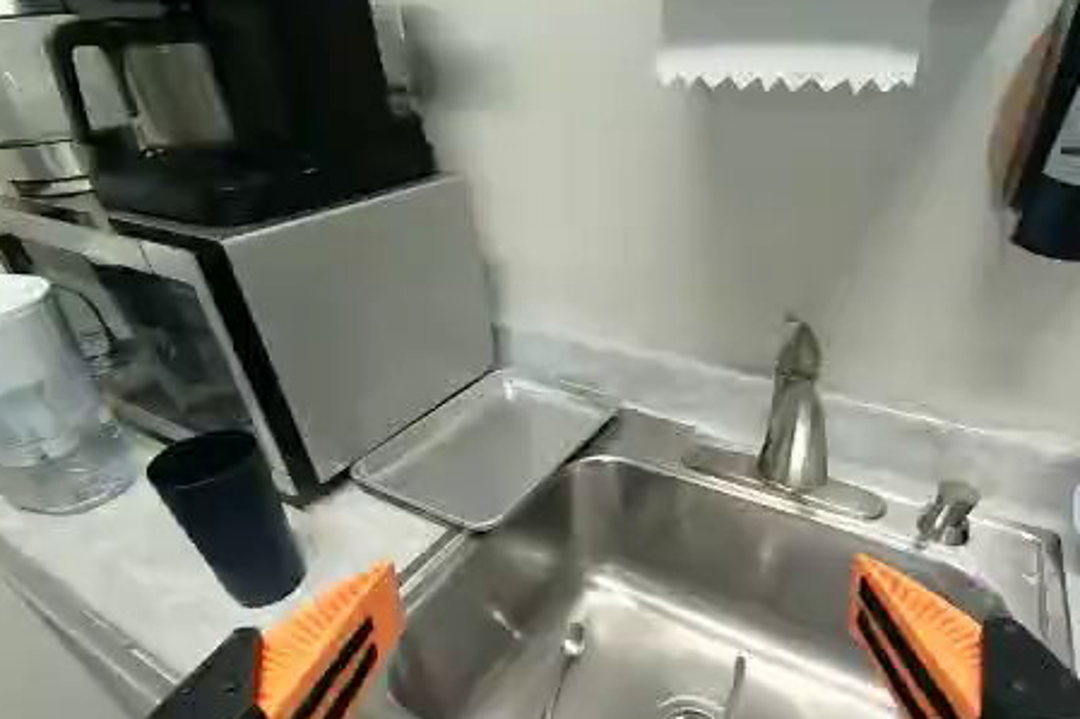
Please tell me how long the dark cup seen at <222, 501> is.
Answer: 6.7 inches
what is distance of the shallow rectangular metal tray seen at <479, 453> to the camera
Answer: 30.9 inches
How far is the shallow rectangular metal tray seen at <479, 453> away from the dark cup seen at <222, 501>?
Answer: 13.0 inches
